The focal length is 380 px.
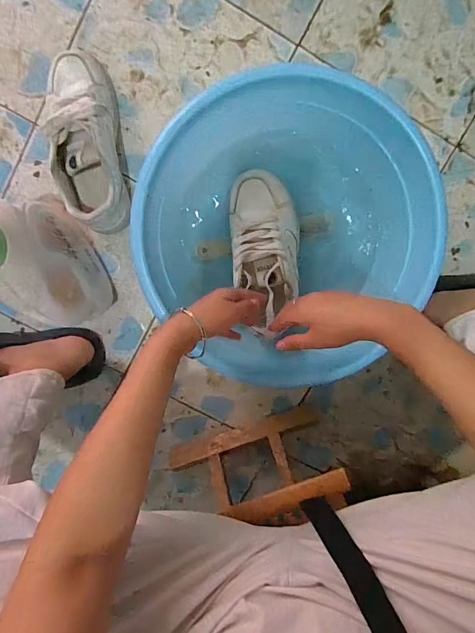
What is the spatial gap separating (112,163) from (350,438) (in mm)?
604

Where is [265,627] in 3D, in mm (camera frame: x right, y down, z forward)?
(23, 253, 310)

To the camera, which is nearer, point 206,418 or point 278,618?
point 278,618

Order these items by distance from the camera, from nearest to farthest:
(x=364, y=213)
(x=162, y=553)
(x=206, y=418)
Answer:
(x=162, y=553) → (x=364, y=213) → (x=206, y=418)

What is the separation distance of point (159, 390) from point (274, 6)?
23.54 inches

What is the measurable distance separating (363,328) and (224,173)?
14.05 inches

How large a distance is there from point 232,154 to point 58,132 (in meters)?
0.24

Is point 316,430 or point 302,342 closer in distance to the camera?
point 302,342

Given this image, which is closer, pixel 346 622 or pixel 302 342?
pixel 346 622

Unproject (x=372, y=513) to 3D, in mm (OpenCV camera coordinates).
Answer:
(151, 220, 426)

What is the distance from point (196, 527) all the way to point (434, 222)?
48.1cm

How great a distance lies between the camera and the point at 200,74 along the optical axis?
0.59 m

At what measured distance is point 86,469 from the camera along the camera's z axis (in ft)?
1.03

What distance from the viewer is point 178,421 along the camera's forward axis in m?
0.68

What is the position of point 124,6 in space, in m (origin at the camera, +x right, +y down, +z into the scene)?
(-0.169, -0.466, 0.573)

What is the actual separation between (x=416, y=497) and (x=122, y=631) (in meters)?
0.32

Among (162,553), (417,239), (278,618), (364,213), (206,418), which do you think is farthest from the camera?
(206,418)

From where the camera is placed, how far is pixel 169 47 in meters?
0.58

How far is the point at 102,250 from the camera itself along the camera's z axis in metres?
0.63

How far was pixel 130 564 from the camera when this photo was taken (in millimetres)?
357

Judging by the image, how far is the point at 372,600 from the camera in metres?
0.34

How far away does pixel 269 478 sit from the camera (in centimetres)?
72.0

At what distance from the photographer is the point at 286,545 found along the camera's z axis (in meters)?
0.41
